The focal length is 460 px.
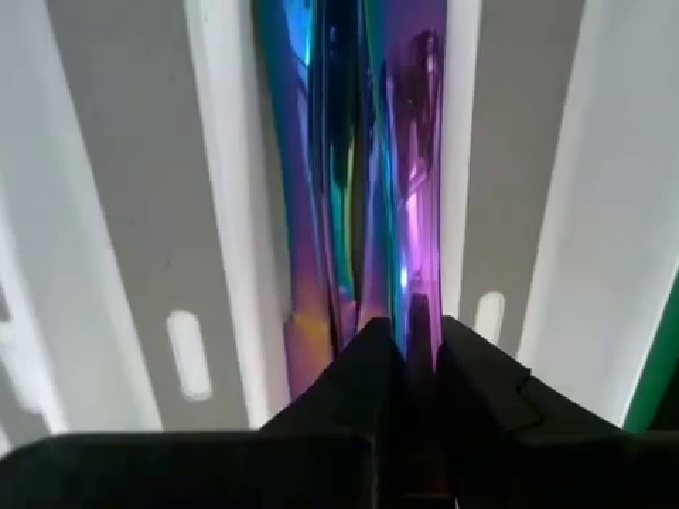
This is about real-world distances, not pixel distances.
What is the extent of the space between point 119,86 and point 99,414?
0.424ft

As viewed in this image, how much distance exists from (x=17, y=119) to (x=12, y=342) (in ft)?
0.276

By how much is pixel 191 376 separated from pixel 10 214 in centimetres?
8.2

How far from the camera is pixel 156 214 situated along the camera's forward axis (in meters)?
0.154

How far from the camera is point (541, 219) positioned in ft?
0.494

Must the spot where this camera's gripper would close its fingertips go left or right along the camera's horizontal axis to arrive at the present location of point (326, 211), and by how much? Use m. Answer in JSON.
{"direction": "left", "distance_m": 0.023}

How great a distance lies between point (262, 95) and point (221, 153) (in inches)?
0.92

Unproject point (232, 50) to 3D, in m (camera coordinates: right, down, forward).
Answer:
(-0.028, -0.054, 0.124)

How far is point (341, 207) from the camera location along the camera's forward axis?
0.447ft

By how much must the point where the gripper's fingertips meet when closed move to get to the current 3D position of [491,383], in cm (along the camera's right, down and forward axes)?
(0.4, 0.0, -3.9)

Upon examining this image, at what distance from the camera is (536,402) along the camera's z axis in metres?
0.063

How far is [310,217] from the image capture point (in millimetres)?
141

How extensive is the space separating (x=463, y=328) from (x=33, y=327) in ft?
0.518

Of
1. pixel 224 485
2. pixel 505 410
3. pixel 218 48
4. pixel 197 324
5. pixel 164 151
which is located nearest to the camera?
pixel 224 485

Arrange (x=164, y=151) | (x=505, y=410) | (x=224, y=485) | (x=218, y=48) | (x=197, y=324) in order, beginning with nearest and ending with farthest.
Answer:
(x=224, y=485) → (x=505, y=410) → (x=218, y=48) → (x=164, y=151) → (x=197, y=324)

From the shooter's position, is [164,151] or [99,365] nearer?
[164,151]

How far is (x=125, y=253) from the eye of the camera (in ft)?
0.521

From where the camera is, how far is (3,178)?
14.8 centimetres

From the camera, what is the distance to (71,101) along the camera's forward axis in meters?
0.135

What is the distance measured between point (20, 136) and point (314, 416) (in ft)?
0.429

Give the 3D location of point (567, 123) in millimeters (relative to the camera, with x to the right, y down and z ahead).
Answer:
(71, -41, 137)

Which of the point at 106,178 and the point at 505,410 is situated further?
the point at 106,178

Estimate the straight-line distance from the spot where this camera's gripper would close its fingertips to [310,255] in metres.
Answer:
0.053

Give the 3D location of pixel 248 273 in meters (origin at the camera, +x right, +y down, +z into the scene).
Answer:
(-0.031, 0.007, 0.160)

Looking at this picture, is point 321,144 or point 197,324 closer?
point 321,144

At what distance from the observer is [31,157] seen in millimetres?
142

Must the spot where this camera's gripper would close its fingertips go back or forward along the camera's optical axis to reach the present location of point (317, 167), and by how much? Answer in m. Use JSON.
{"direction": "forward", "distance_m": 0.024}
